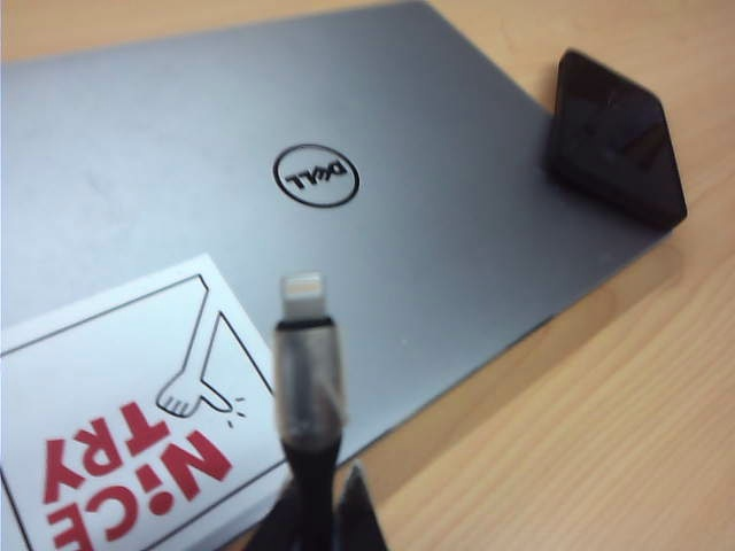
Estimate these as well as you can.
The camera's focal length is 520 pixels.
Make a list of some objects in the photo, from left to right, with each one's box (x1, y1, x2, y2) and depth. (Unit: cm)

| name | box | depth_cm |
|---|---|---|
| silver Dell laptop | [1, 2, 664, 457] | 26.2 |
| white sticker card | [1, 256, 286, 551] | 16.4 |
| black smartphone | [548, 51, 687, 228] | 30.3 |

